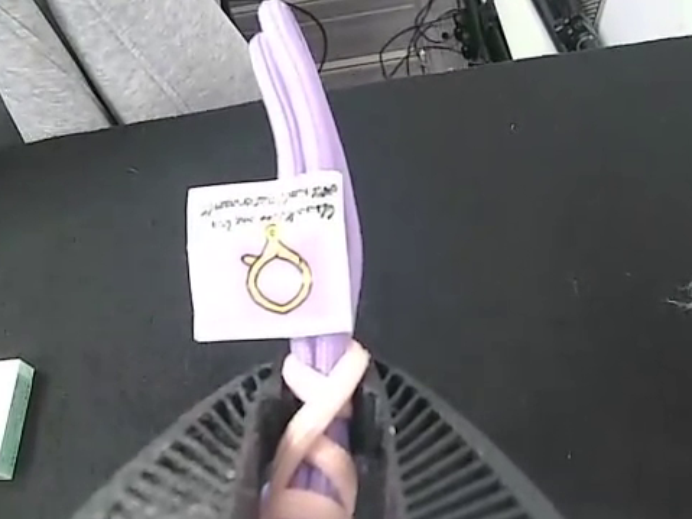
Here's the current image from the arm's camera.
Operator: Estimate, in the real 3D scene, the distance from the point at (348, 356) to the white tag at (269, 258). Reply in plain English.
Robot: A string stretched from the point at (348, 356) to the white tag at (269, 258) would measure 2.5 centimetres.
Operator: Which one is farther, camera-wise: the point at (636, 323) or the white tag at (269, 258)? Reply in plain English.
Robot: Of the pair the point at (636, 323) and the white tag at (269, 258), the one farther out is the point at (636, 323).
Operator: Looking at this photo, would you say the point at (10, 81) is nearer to the camera than the point at (610, 200)?
Robot: No.
Operator: hey which is further back, the point at (678, 91) or the point at (348, 356)
Reply in plain English.
Robot: Comparing the point at (678, 91) with the point at (348, 356), the object at greater depth is the point at (678, 91).
Operator: Can you estimate how far the point at (10, 81) is from the point at (610, 200)? Reply in plain English.
Robot: From the point at (610, 200) to the point at (10, 81) it is 38.3 centimetres.
